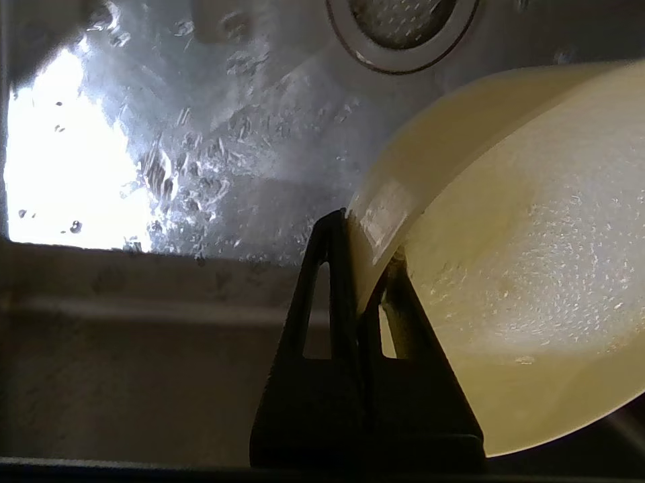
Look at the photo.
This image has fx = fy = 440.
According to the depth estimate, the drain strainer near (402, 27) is 12.4 inches from the camera.
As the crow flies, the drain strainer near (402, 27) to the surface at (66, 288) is 12.0 inches.
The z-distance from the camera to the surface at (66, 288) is 12.0 inches.
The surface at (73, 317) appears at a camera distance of 12.1 inches.
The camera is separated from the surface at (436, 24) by 12.6 inches.
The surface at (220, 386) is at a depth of 11.6 inches.
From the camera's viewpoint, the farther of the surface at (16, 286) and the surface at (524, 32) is the surface at (524, 32).
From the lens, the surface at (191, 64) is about 10.9 inches away.
